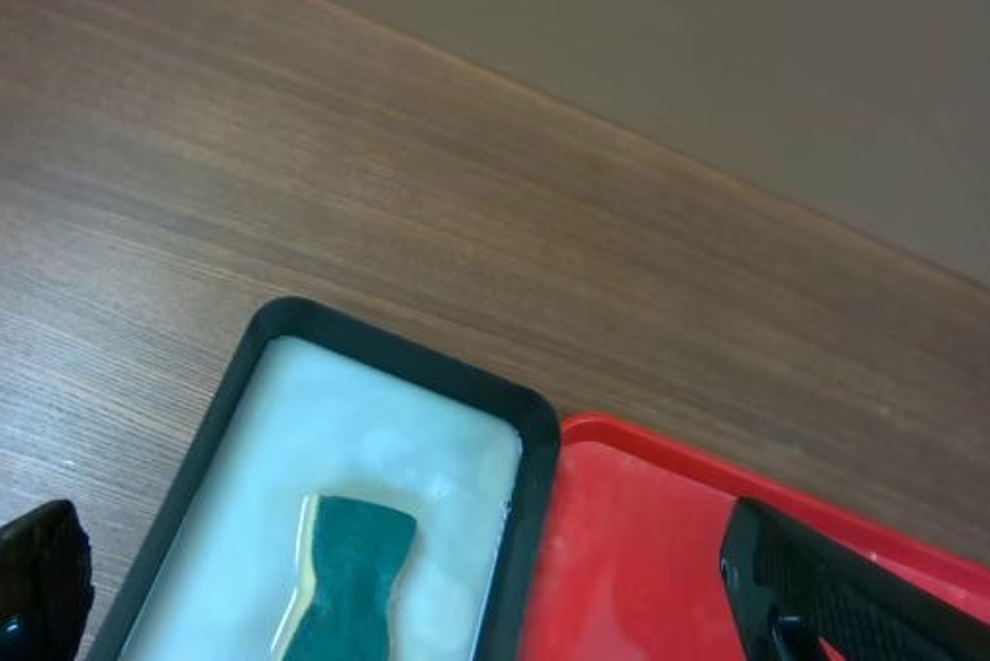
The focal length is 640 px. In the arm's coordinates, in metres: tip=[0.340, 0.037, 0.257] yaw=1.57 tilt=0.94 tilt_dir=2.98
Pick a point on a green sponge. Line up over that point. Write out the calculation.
Green sponge: at (355, 542)
Spot straight below the gripper: (288, 602)
Gap right in the image ≈ 0.029 m
Gap up in the image ≈ 0.028 m
Image right, in the arm's axes = (cos(yaw), sin(yaw)) = (cos(1.57), sin(1.57)) = (0.001, 1.000)
Image up, in the arm's axes = (-sin(yaw), cos(yaw)) = (-1.000, 0.001)
Move = gap right * image right + gap up * image up = 0.029 * (0.001, 1.000) + 0.028 * (-1.000, 0.001) = (-0.028, 0.029) m
Goal = tip + move = (0.340, 0.037) + (-0.028, 0.029) = (0.312, 0.066) m
Length of the move = sqrt((-0.028)^2 + 0.029^2) = 0.040 m
Lined up before moving (within 0.02 m)? 0.040 >= 0.02, so no
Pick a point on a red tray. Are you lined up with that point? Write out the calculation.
Red tray: at (630, 601)
Spot straight below the gripper: (288, 602)
Gap right in the image ≈ 0.196 m
Gap up in the image ≈ 0.004 m
Image right, in the arm's axes = (cos(yaw), sin(yaw)) = (cos(1.57), sin(1.57)) = (0.001, 1.000)
Image up, in the arm's axes = (-sin(yaw), cos(yaw)) = (-1.000, 0.001)
Move = gap right * image right + gap up * image up = 0.196 * (0.001, 1.000) + 0.004 * (-1.000, 0.001) = (-0.004, 0.196) m
Goal = tip + move = (0.340, 0.037) + (-0.004, 0.196) = (0.336, 0.233) m
Length of the move = sqrt((-0.004)^2 + 0.196^2) = 0.196 m
Lined up (within 0.02 m)? 0.196 >= 0.02, so no
